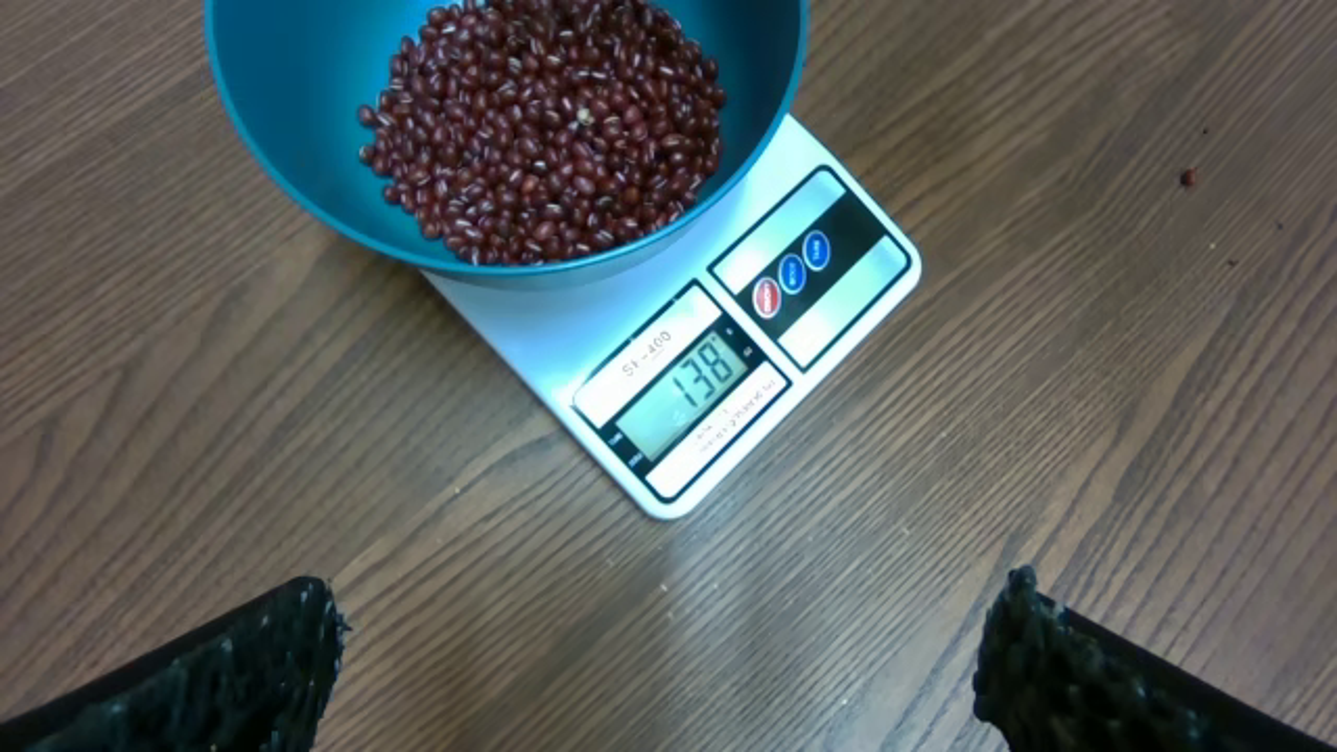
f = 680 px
I need the width of the display seen at (694, 385). Answer: 2cm
Measure longest side of the display seen at (694, 385). Answer: 5cm
Find the depth of the bowl. Answer: 21cm
